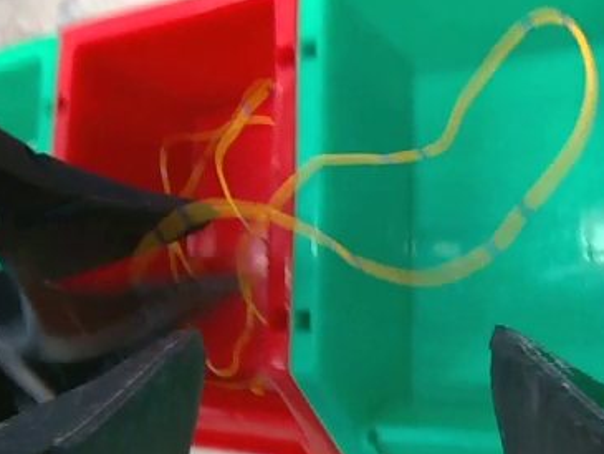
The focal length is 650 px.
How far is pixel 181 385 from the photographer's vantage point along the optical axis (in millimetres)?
129

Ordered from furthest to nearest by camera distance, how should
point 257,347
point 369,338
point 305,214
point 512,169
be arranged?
point 257,347 > point 512,169 > point 369,338 > point 305,214

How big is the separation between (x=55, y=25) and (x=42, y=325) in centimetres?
32.4

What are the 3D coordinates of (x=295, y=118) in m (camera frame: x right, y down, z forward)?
(-0.002, -0.035, 0.216)

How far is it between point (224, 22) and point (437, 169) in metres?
0.101

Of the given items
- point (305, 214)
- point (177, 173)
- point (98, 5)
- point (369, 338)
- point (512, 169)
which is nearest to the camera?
point (305, 214)

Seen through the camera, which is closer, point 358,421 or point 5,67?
point 358,421

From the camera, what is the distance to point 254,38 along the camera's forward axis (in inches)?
10.33

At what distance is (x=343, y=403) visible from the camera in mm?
209

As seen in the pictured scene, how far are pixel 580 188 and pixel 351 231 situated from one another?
8.9cm

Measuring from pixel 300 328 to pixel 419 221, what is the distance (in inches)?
3.49

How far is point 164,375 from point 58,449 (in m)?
0.038

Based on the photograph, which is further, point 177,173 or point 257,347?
point 177,173

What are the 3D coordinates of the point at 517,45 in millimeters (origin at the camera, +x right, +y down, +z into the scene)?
(83, -69, 248)

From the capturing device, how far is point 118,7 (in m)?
0.395

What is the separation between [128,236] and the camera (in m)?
0.237

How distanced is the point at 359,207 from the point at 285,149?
0.033m

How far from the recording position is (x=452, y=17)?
23.4cm

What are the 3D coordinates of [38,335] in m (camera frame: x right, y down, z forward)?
(-0.060, 0.025, 0.151)

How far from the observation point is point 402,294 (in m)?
0.257

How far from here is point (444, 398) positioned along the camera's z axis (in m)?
0.252

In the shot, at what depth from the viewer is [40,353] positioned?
0.154 meters
